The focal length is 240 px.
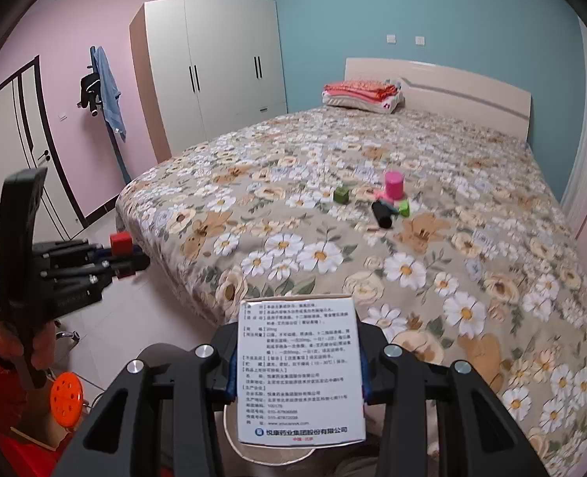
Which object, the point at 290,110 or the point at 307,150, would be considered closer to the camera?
the point at 307,150

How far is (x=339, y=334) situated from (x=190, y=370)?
2.07 inches

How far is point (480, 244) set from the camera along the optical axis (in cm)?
40.0

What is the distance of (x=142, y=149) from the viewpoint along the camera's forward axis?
2166 mm

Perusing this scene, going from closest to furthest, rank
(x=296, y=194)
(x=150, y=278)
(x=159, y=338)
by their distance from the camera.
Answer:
(x=296, y=194) → (x=159, y=338) → (x=150, y=278)

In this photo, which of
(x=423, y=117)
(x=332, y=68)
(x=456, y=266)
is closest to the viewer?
(x=456, y=266)

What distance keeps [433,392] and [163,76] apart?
240.2 cm

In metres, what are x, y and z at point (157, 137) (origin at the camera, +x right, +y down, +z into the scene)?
(-1.398, -1.043, 2.016)

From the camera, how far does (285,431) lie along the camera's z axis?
2.30 inches

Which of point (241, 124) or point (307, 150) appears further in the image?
point (241, 124)

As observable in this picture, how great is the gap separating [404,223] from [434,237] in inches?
3.13

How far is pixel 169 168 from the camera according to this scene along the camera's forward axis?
1.00 m

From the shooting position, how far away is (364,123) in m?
1.33

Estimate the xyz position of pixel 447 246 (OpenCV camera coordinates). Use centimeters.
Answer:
(31.0, 1.3, 41.3)

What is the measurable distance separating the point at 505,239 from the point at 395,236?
30.0cm

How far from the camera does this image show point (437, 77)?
4.678 feet

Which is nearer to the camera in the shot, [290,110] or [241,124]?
[241,124]

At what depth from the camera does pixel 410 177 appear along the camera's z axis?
0.66 metres

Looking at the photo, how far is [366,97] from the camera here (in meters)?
1.60

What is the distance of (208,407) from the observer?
0.05 meters

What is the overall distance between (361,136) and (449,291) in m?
0.94

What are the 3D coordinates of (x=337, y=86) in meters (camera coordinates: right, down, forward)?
(0.365, -1.323, 1.755)

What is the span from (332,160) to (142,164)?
2.41 m
